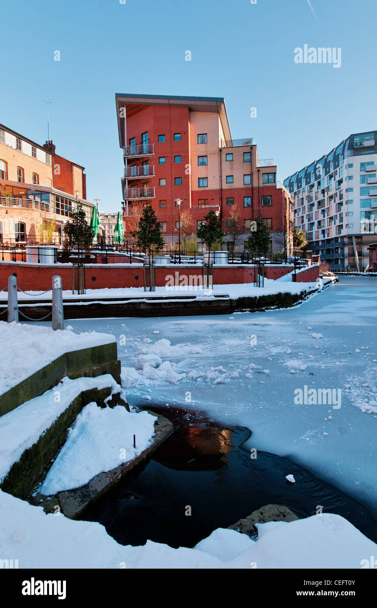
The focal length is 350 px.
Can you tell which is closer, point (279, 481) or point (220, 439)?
point (279, 481)

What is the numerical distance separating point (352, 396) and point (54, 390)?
376 cm

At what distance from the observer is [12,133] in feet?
120

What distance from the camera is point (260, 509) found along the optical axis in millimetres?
2584

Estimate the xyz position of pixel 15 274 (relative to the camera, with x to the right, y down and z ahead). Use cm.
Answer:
(-798, -136, 1595)

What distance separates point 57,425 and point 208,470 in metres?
1.44

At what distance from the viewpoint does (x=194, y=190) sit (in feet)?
131

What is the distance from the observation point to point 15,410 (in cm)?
293

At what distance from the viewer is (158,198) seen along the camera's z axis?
3875 cm

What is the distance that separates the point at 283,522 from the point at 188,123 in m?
41.6

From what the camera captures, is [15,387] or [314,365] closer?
[15,387]

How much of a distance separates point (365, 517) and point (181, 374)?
11.6 ft

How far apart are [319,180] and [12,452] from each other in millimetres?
87217

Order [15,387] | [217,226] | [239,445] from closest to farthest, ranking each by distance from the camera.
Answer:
[15,387] < [239,445] < [217,226]

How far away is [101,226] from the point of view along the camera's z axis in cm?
6156

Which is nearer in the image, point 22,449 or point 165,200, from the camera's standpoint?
point 22,449

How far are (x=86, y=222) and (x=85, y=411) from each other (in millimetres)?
16887

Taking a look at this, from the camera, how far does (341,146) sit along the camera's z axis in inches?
2773

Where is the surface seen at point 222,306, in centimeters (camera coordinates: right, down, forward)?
(137, 12, 1412)

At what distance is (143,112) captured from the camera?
39.2 meters

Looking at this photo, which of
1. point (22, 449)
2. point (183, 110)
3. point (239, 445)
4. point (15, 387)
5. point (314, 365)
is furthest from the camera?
point (183, 110)

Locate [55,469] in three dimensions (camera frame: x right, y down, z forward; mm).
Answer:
(-1112, 1380, 2887)
